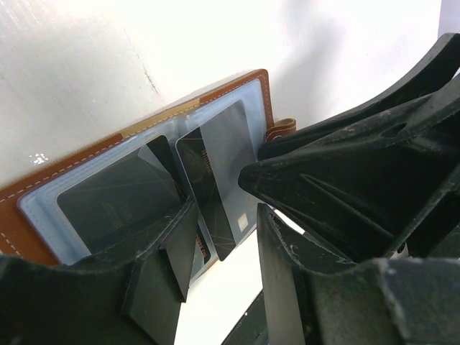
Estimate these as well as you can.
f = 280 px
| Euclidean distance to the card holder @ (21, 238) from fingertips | 8.7cm |
